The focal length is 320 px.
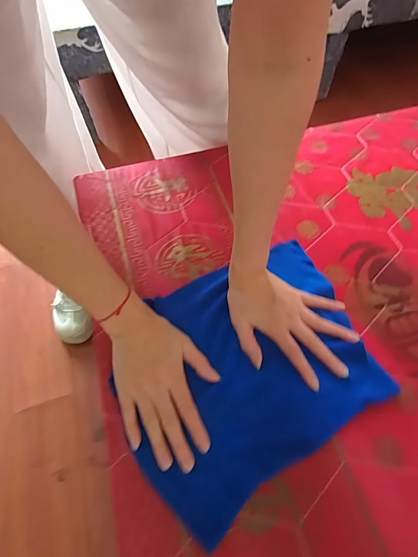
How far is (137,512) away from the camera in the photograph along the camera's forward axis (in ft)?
1.028

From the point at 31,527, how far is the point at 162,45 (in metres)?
0.868

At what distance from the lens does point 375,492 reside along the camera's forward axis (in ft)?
1.074

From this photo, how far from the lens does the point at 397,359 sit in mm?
407

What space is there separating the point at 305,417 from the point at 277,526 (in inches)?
4.31

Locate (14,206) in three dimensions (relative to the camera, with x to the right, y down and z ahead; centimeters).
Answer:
(-16.2, -5.9, 26.8)

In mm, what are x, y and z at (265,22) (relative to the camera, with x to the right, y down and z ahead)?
(43, -192, 247)

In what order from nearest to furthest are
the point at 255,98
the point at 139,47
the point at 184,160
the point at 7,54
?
the point at 255,98
the point at 7,54
the point at 139,47
the point at 184,160

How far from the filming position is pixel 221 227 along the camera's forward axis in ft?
1.688

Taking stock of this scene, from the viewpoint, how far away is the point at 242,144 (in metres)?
0.323

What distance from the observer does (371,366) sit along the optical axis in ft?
1.292

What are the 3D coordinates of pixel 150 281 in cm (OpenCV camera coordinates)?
(-8.5, 0.5, 46.4)

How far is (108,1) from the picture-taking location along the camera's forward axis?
1.527 feet

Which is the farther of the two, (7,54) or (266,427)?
(7,54)

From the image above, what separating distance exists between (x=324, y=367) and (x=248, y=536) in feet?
0.644

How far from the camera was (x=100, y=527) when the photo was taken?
23.10 inches

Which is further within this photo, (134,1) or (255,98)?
(134,1)

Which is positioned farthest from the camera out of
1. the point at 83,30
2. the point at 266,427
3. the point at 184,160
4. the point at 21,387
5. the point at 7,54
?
the point at 83,30

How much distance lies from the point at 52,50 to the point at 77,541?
2.846 ft

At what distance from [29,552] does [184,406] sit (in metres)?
0.505

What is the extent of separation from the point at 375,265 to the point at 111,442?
1.410 ft

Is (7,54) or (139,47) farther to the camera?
(139,47)

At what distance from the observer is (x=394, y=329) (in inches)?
16.93
